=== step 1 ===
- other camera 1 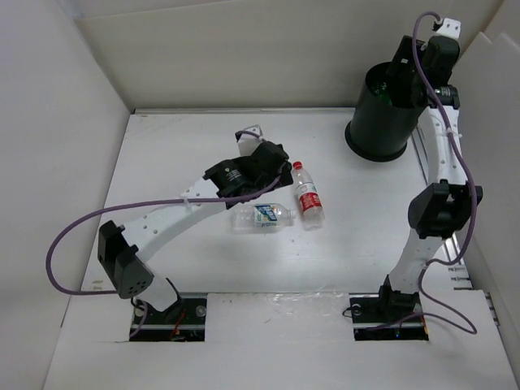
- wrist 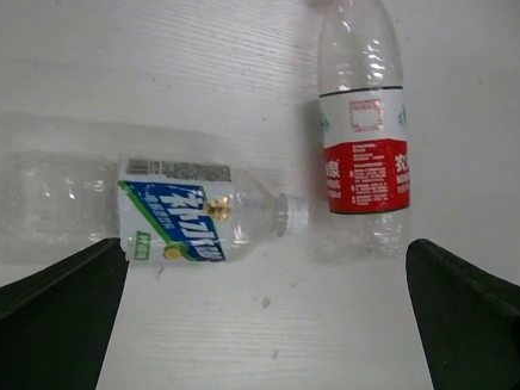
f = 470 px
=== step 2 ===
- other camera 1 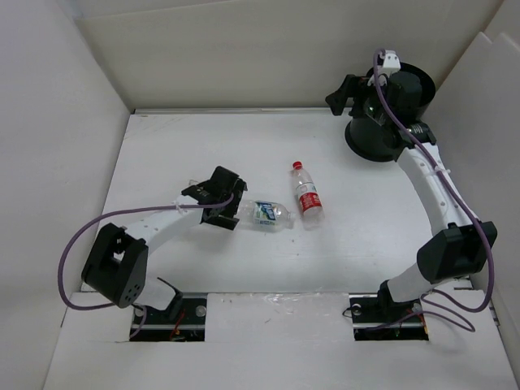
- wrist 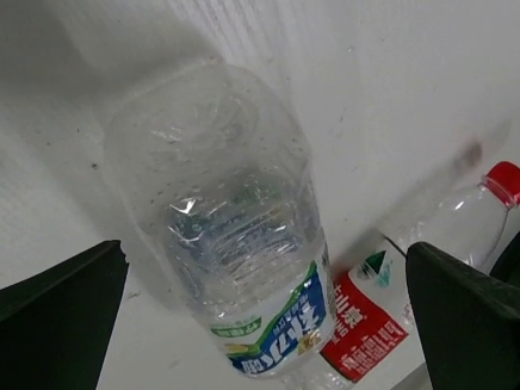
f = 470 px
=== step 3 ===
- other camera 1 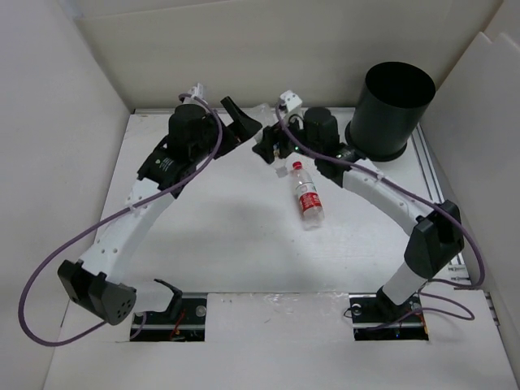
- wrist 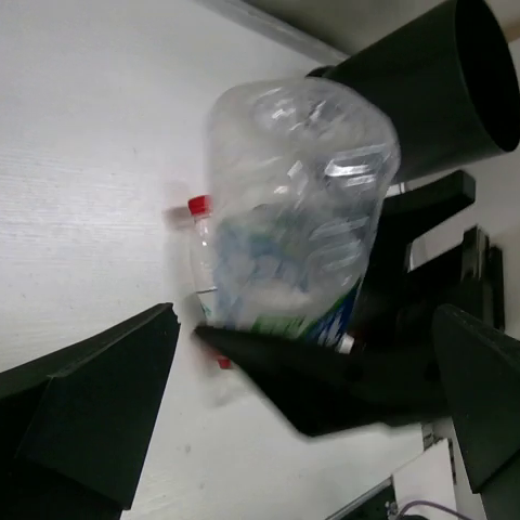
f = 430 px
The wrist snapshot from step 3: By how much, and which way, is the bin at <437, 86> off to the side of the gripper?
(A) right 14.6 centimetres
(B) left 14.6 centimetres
A

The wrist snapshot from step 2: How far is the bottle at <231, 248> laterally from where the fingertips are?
left 1.4 centimetres

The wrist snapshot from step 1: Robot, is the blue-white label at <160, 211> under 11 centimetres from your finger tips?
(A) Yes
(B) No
B

